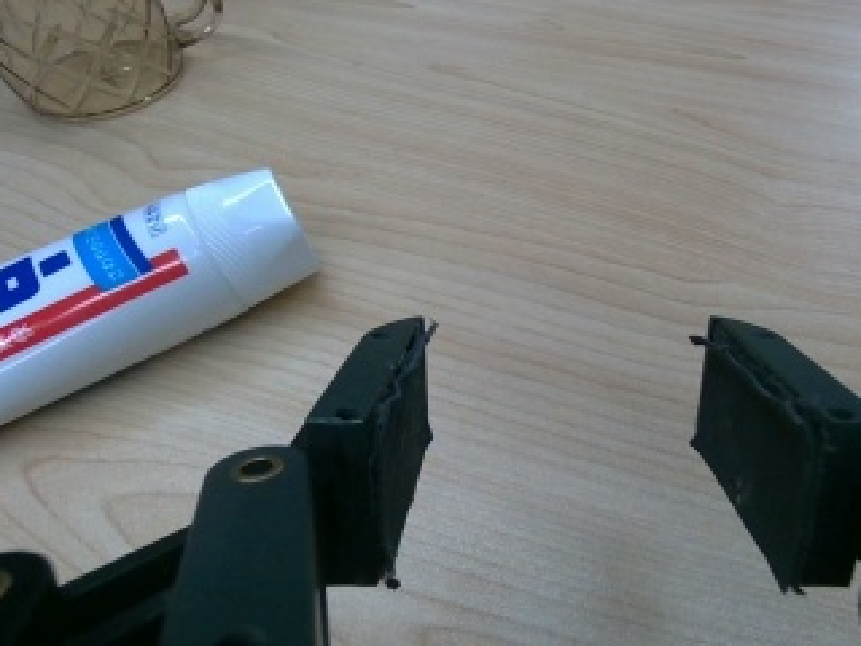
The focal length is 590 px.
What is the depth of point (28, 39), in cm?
22.9
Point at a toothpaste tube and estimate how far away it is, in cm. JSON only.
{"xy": [71, 313], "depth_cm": 15.3}
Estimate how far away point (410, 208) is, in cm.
21.9
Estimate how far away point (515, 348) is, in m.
0.181
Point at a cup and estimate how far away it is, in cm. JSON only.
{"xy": [87, 55], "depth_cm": 24.1}
